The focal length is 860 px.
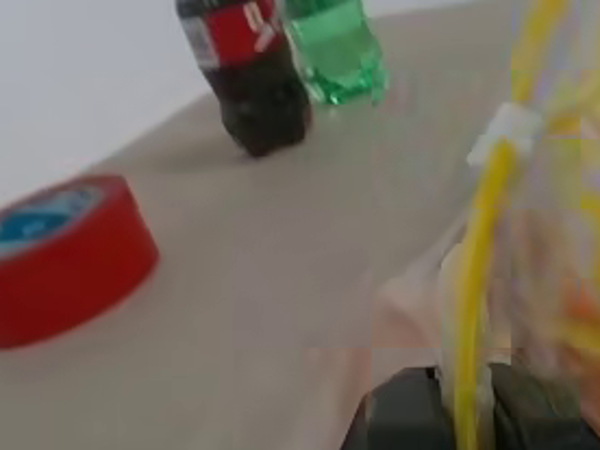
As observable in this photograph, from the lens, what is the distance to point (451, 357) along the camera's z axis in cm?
8.5

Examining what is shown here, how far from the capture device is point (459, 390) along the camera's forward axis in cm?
8.2

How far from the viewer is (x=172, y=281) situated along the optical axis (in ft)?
1.561

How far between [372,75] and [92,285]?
275mm

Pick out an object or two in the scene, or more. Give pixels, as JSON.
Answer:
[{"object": "yellow strip", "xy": [475, 255]}]

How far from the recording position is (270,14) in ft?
1.805

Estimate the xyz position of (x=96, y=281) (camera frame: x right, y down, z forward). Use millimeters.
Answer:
(-105, 30, 454)

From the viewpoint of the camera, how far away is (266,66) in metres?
0.554

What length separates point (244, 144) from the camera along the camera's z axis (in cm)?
58.7

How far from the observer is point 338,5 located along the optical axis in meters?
0.594

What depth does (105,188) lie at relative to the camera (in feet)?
1.612

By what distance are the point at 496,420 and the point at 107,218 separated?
397 millimetres

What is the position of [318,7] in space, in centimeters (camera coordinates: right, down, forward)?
(1.3, -14.4, 59.0)
